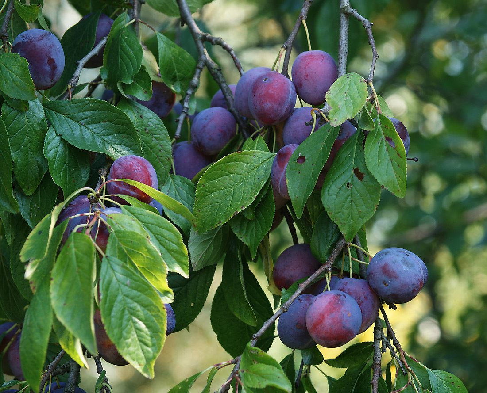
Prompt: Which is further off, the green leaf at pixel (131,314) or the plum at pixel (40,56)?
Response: The plum.

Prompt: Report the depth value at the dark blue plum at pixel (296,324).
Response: Roughly 43.2 cm.

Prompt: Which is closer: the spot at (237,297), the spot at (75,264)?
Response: Closer: the spot at (75,264)

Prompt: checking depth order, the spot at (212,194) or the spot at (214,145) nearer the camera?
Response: Pretty sure it's the spot at (212,194).

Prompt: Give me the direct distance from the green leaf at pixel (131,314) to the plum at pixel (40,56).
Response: Roughly 19.7 cm in a straight line.

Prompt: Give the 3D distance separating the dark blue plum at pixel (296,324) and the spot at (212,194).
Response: About 10.1 cm.

